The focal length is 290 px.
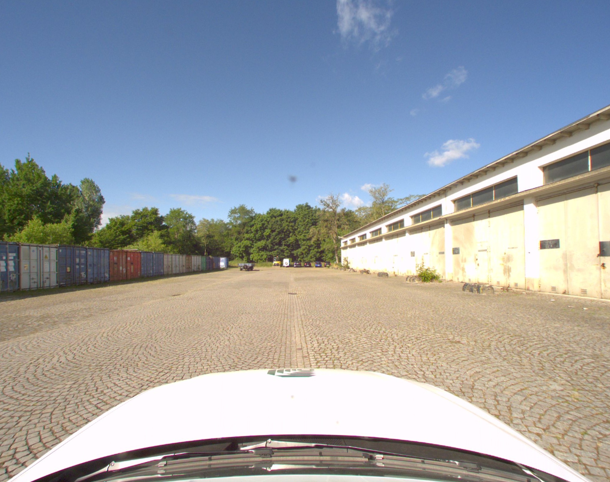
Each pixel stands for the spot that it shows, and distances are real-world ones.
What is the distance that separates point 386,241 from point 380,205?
31699 mm

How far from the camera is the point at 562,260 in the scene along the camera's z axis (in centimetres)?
1094

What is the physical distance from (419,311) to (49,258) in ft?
64.9

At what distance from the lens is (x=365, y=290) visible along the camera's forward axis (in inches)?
548

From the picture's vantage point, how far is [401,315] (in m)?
7.61

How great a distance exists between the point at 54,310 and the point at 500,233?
60.5ft

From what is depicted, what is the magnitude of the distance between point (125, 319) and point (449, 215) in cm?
1700

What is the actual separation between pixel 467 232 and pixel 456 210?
6.23ft

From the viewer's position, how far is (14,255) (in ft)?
45.0

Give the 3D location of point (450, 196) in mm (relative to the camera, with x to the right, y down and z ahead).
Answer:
(8576, -2552, 17882)

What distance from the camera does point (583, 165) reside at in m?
10.4

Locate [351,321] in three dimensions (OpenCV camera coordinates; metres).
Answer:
(1.11, 1.98, 7.07)

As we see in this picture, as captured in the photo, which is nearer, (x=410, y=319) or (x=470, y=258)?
(x=410, y=319)

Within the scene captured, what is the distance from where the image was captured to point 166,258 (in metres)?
32.4

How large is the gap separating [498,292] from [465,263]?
5.56 metres

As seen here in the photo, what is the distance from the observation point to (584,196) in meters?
10.2

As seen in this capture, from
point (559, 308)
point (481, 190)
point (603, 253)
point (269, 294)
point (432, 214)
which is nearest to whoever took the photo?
point (559, 308)

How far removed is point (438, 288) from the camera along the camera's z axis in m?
14.1

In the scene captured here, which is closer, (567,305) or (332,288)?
(567,305)

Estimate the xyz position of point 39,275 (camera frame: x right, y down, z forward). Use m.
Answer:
(-14.91, 1.89, 15.04)

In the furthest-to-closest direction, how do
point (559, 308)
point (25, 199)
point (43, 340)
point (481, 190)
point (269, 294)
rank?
point (25, 199)
point (481, 190)
point (269, 294)
point (559, 308)
point (43, 340)

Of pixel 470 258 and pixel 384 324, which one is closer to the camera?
pixel 384 324

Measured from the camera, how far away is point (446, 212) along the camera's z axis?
18.4 m
